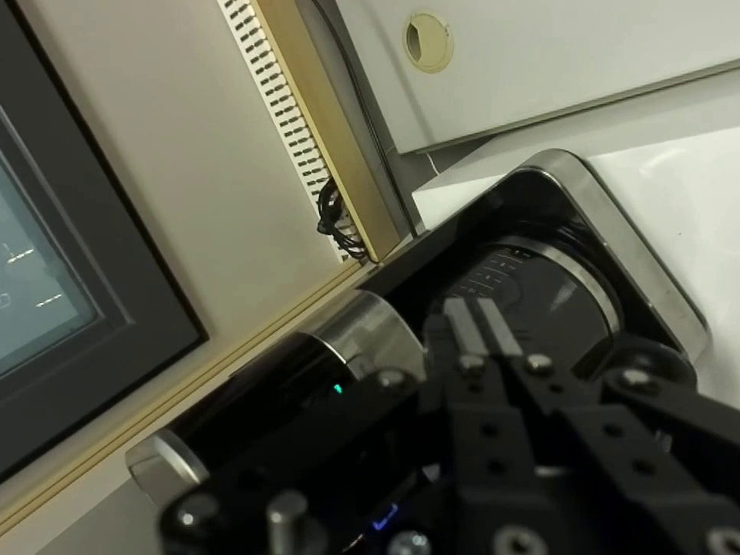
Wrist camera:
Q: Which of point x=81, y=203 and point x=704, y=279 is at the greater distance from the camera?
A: point x=81, y=203
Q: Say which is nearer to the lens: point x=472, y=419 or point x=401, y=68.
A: point x=472, y=419
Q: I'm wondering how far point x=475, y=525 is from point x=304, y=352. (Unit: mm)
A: 218
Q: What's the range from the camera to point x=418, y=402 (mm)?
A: 120
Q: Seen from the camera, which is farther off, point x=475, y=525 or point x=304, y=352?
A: point x=304, y=352
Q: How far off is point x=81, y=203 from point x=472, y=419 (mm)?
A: 541
